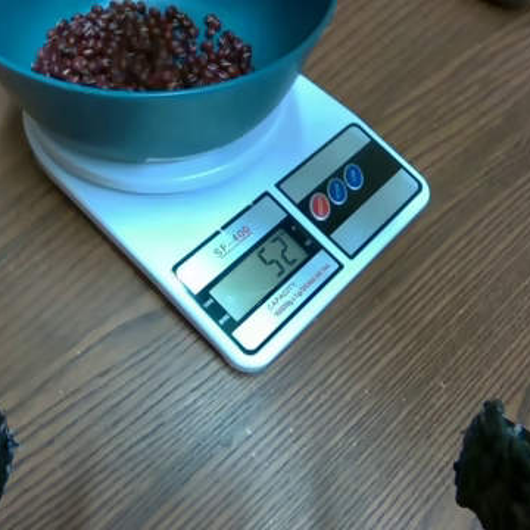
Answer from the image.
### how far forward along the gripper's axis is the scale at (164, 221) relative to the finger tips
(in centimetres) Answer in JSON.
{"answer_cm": 14.9}

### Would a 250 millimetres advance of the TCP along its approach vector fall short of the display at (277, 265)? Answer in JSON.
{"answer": false}

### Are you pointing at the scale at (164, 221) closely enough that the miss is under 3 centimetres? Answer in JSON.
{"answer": false}

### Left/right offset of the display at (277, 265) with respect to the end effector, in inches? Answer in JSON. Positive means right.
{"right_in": 0.6}

